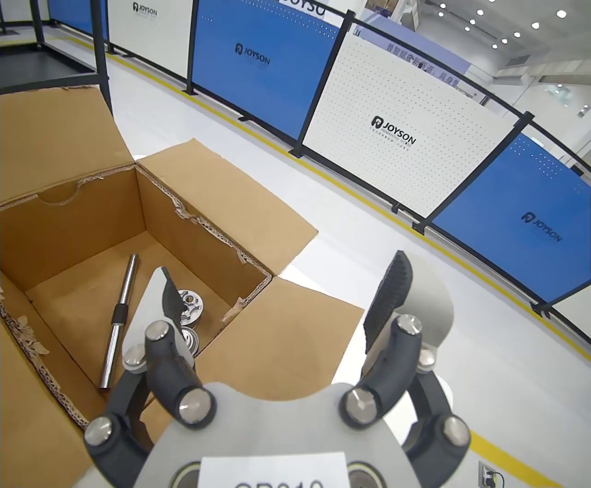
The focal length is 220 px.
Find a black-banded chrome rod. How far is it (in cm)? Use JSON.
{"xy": [120, 314], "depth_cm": 33.8}
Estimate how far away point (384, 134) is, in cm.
187.8
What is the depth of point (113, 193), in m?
0.350
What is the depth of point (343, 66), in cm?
170.9
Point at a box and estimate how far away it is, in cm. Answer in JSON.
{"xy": [79, 205], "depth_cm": 31.8}
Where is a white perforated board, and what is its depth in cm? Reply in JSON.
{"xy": [454, 132], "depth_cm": 163.3}
